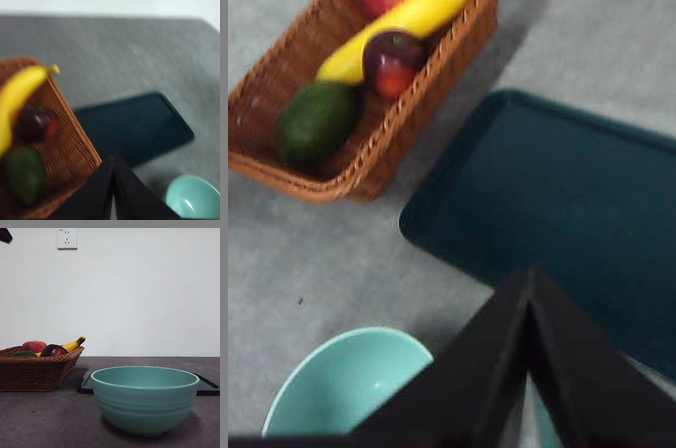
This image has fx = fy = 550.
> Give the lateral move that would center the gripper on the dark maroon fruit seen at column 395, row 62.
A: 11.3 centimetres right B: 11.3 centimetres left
B
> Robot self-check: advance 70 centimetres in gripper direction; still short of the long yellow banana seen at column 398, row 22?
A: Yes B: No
B
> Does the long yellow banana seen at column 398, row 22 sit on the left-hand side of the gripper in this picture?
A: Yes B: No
A
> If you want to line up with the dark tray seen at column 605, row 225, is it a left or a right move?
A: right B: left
A
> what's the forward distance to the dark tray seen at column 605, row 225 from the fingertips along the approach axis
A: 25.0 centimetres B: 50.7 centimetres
A
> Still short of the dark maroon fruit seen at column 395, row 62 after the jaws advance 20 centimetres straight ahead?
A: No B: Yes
B
